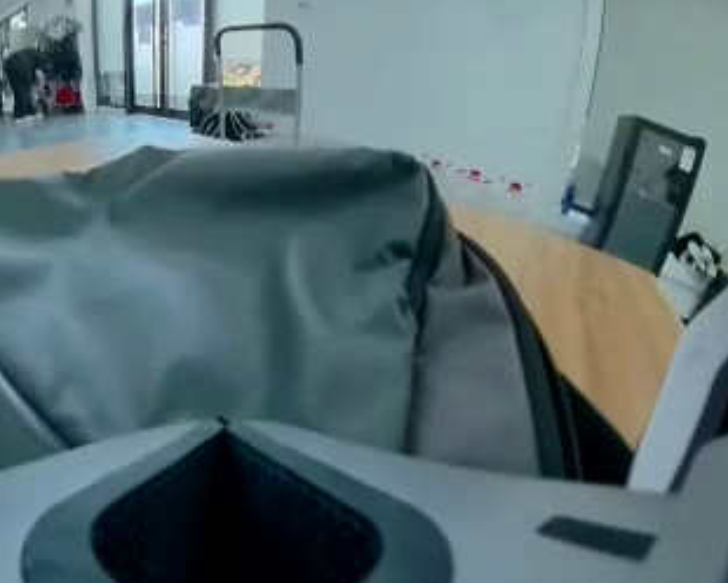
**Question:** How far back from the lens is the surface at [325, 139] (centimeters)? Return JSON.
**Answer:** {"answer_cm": 272.0}

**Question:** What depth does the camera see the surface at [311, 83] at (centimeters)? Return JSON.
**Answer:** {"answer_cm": 257.2}

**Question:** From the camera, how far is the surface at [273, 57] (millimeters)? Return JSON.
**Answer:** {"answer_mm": 2561}

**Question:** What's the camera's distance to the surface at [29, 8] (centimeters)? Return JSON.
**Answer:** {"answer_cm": 284.3}

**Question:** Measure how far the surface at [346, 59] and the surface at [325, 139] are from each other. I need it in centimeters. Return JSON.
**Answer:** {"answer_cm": 64.7}

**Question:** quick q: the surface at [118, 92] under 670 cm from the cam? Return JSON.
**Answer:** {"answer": true}

